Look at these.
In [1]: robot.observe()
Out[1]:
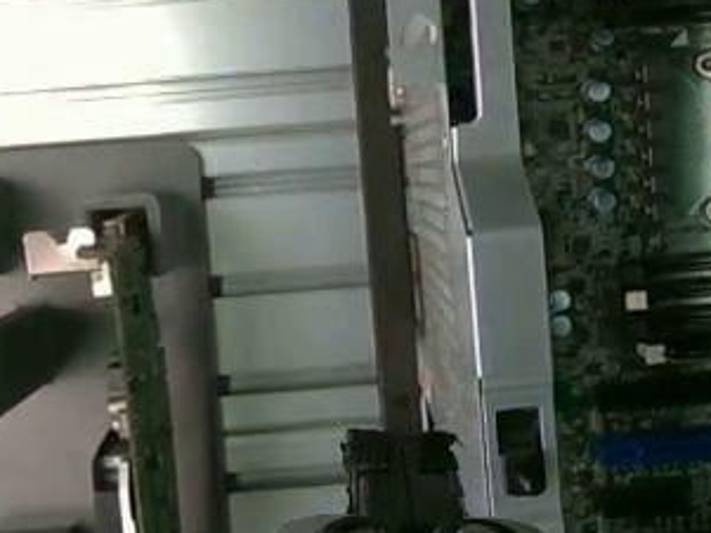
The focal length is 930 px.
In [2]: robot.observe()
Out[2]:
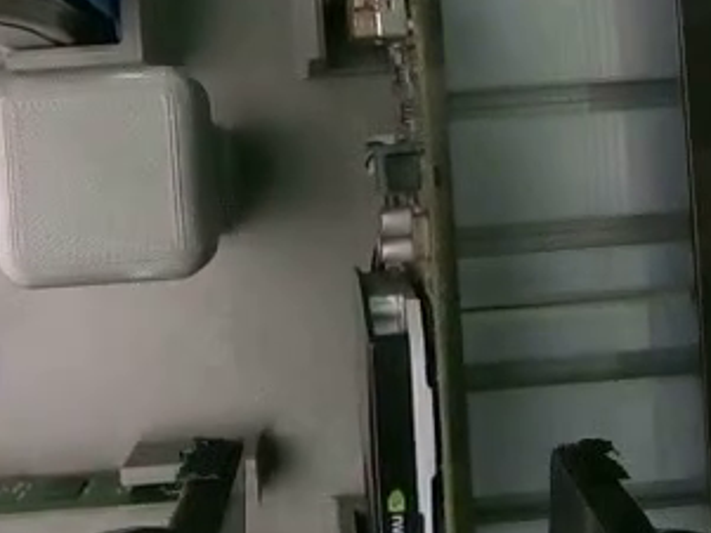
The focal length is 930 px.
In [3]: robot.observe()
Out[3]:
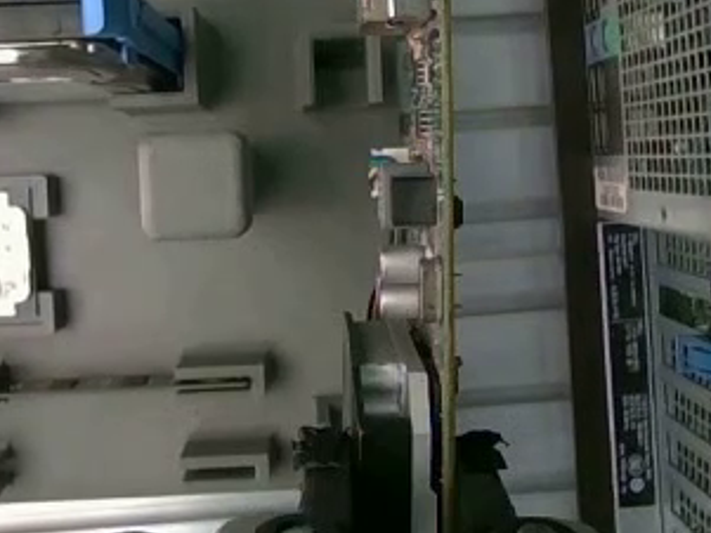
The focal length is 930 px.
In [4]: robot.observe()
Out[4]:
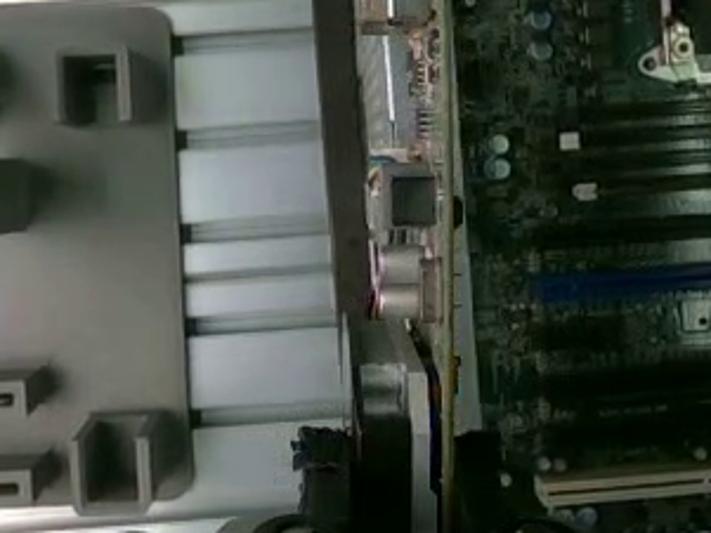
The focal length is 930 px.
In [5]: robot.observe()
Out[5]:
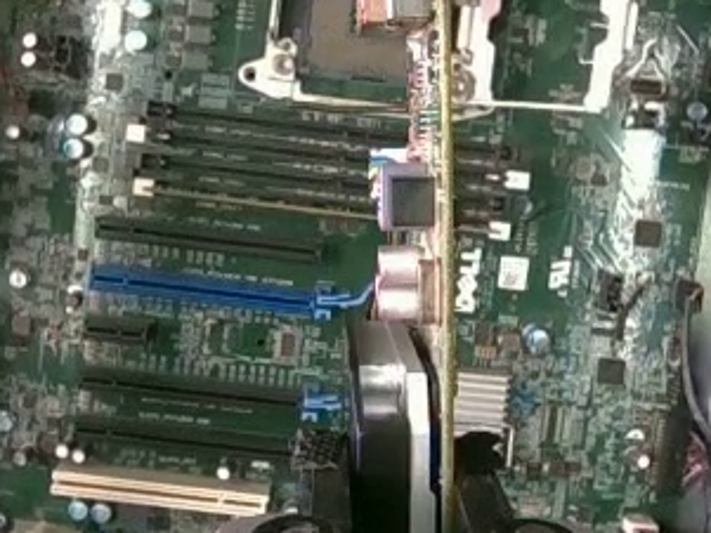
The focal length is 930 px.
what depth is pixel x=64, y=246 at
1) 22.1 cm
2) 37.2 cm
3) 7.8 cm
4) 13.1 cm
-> 2
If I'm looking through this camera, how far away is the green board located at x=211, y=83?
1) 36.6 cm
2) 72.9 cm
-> 1
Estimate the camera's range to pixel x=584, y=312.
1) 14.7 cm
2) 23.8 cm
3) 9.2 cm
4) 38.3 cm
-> 4
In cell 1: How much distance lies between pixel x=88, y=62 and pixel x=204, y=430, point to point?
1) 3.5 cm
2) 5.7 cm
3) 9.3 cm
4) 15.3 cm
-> 4
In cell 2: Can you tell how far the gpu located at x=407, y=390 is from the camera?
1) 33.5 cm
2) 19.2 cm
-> 2
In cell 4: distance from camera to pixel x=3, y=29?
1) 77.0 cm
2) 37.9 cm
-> 2
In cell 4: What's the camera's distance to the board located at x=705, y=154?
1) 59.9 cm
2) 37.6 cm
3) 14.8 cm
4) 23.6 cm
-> 2
